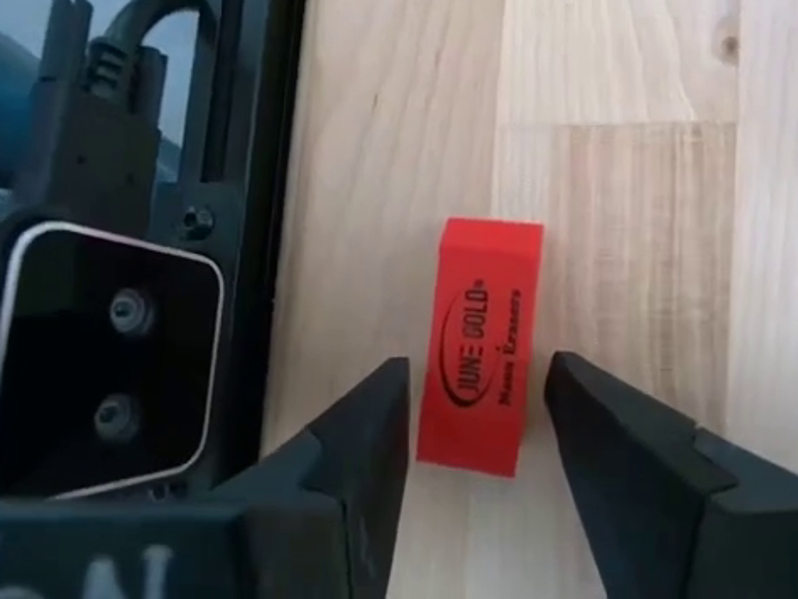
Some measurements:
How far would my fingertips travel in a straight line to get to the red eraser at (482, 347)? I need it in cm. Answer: 1.9cm
